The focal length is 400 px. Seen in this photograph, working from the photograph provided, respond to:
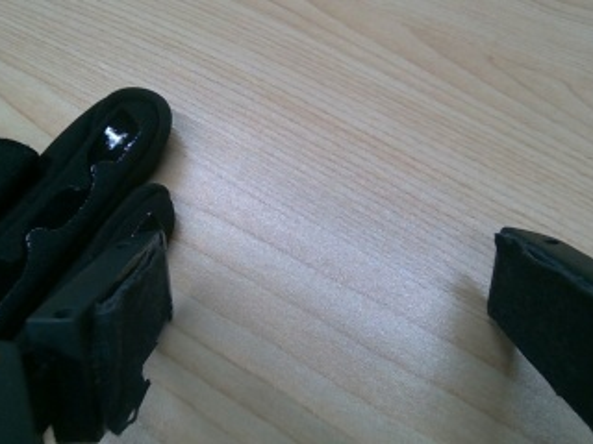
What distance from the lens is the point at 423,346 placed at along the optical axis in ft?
0.327

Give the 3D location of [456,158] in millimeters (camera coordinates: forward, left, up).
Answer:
(128, -51, 20)

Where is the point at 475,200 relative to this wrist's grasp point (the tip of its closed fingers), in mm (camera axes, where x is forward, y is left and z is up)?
(8, -45, 13)

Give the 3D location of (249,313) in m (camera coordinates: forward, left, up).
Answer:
(0.103, 0.012, -0.023)

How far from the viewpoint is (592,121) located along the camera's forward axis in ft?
0.448

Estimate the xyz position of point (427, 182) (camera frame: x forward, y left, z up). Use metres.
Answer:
(0.123, -0.040, 0.012)

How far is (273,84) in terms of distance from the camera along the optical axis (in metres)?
0.143

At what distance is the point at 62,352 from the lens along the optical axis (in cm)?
5.6

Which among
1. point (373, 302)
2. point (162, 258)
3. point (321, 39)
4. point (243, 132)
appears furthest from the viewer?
point (321, 39)

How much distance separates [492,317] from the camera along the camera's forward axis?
0.101 m

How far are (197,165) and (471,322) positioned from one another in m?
0.090

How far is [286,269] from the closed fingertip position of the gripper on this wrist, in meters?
0.013

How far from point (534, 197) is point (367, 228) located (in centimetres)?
5.3

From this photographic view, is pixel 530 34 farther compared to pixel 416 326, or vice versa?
pixel 530 34

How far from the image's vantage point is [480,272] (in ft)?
0.359

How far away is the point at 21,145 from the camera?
0.355 feet

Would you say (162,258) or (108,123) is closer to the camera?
(162,258)

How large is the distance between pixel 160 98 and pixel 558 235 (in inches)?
4.93

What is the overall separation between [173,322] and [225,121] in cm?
6.8

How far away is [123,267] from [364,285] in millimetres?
61

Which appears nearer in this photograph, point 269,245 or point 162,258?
point 162,258

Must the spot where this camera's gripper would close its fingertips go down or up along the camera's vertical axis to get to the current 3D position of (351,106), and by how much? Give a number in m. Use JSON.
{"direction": "up", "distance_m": 0.046}

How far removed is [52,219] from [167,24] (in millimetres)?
97

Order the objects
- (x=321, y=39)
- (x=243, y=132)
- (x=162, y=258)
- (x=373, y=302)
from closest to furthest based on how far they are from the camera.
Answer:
1. (x=162, y=258)
2. (x=373, y=302)
3. (x=243, y=132)
4. (x=321, y=39)

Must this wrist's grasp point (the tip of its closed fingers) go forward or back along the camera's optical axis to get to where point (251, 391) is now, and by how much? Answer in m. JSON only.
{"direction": "back", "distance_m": 0.018}

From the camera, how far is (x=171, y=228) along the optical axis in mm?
113

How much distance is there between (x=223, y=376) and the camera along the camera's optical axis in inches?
3.76
